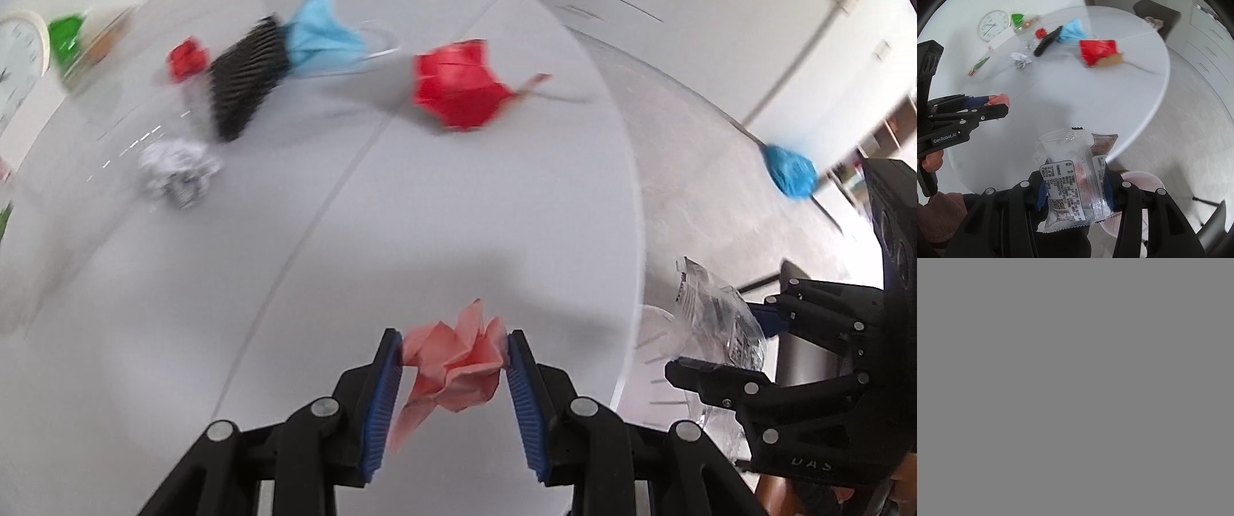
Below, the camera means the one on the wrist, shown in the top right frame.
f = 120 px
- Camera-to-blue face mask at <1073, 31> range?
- 28.8 centimetres
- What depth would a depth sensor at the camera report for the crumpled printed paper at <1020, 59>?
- 29.5 centimetres
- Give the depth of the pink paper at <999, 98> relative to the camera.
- 13.9 centimetres
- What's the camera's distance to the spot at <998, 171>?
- 22.1 centimetres
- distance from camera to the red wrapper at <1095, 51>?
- 24.2 centimetres
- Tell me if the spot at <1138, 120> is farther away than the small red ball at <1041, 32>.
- no
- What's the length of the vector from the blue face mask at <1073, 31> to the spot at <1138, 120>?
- 32.5 centimetres
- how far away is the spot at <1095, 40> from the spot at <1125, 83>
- 12.3 centimetres
